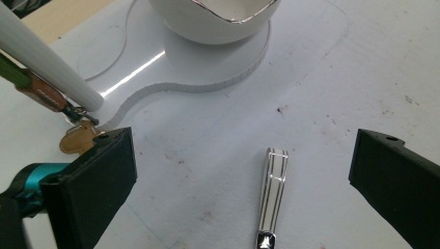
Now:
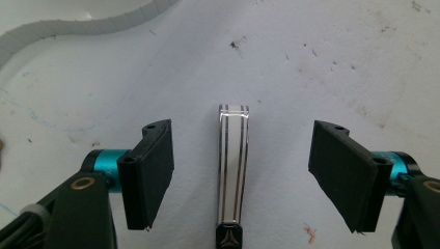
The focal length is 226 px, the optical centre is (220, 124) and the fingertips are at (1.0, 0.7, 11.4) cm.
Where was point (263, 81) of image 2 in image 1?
[296, 136]
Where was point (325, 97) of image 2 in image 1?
[340, 153]
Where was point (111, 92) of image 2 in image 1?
[196, 130]
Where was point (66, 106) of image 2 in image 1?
[167, 134]
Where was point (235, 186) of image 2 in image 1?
[273, 205]
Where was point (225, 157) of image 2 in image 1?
[269, 182]
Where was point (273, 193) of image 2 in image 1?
[299, 217]
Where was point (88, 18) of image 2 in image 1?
[193, 83]
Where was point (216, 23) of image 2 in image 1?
[268, 95]
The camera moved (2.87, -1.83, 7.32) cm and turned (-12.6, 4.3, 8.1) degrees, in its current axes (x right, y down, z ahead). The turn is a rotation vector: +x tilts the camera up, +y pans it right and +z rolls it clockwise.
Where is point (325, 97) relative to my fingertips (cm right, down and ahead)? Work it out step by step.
Match in image 1: (340, 153)
Lens distortion: small
Corrected for the turn = (340, 153) rotated by (12.6, -4.3, -8.1) degrees = (319, 88)
Parallax in y = 88 - 97 = -9 px, too small to triangulate
Depth ≈ 15.9 cm
Right of the camera = (x - centre x) × depth / focal length = (325 - 220) × 15.9 / 226 = 7.4 cm
Down from the camera = (y - centre y) × depth / focal length = (97 - 124) × 15.9 / 226 = -1.9 cm
Offset = (right, down, depth) - fingertips = (7.4, -1.9, 15.9) - (1.0, 0.7, 11.4) = (6.4, -2.6, 4.5) cm
Would the fingertips close on that exact spot? no
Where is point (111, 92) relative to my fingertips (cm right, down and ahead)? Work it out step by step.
Match in image 1: (196, 130)
Lens distortion: small
Corrected for the turn = (196, 130) rotated by (12.6, -4.3, -8.1) degrees = (176, 84)
Parallax in x = 176 - 111 = 65 px
Pixels from centre = 176 - 220 = -44 px
Depth = (focal length × move right - pixels from centre × move ahead) / parallax = (226 × 2.87 - (-44) × 7.32) / 65 = (648.62 - (-322.08)) / 65 = 970.7 / 65 = 14.9 cm
Right of the camera = (x - centre x) × depth / focal length = (111 - 220) × 14.9 / 226 = -7.2 cm
Down from the camera = (y - centre y) × depth / focal length = (92 - 124) × 14.9 / 226 = -2.1 cm
Offset = (right, down, depth) - fingertips = (-7.2, -2.1, 14.9) - (1.0, 0.7, 11.4) = (-8.2, -2.8, 3.5) cm
Would the fingertips close on that exact spot? no
